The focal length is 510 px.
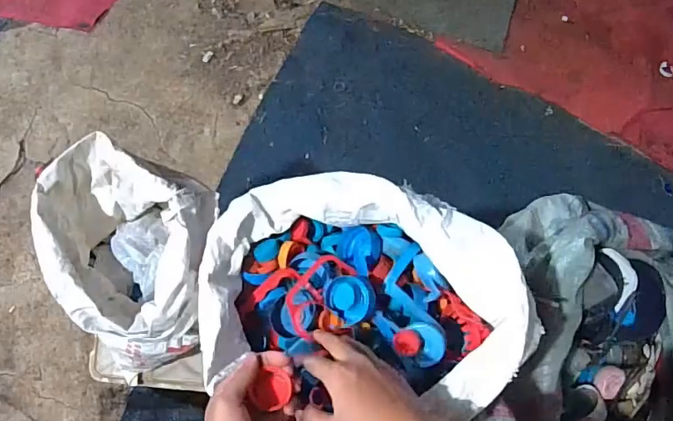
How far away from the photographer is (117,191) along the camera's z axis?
78.4cm

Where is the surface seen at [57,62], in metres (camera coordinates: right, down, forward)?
(-0.994, -0.592, 1.609)

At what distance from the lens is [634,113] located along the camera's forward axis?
1.71 metres

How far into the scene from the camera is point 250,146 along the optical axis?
5.125 feet

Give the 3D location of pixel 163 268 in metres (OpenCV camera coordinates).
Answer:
(-0.251, 0.078, 0.710)

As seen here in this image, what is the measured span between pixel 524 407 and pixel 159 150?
4.242ft

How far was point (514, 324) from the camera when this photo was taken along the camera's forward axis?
0.51 m

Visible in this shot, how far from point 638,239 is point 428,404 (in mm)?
543

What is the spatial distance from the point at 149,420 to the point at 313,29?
1.38 metres

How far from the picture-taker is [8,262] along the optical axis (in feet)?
4.71

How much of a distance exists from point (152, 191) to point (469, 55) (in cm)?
136.4

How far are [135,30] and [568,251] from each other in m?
1.59

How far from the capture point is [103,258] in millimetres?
852

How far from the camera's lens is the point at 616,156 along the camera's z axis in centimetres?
162.2

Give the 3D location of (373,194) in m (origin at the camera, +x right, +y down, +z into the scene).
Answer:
(0.043, -0.020, 0.593)

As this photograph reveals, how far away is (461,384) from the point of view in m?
0.50

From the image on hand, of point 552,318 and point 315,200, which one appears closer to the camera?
point 315,200

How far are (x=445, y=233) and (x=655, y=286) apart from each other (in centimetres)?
55.3

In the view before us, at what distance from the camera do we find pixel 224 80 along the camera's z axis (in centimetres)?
161.8
